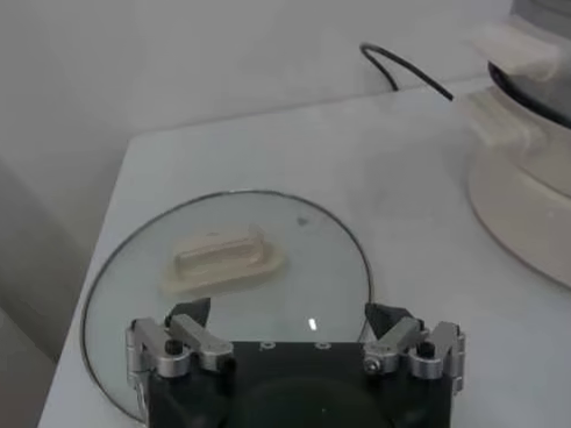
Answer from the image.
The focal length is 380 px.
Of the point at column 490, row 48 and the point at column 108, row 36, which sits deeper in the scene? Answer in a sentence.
The point at column 108, row 36, it's more distant.
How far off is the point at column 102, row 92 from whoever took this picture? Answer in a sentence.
That's 566 mm.
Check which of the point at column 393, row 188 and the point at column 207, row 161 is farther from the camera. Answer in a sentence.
The farther one is the point at column 207, row 161.
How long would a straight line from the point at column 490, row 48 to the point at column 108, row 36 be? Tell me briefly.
Straight line: 478 mm.
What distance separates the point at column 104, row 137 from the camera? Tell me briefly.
Maybe 609 mm.
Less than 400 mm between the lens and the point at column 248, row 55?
no
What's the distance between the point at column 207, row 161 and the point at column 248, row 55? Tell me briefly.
Just about 176 mm.
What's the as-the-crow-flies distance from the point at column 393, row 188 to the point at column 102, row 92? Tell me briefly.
About 446 mm apart.
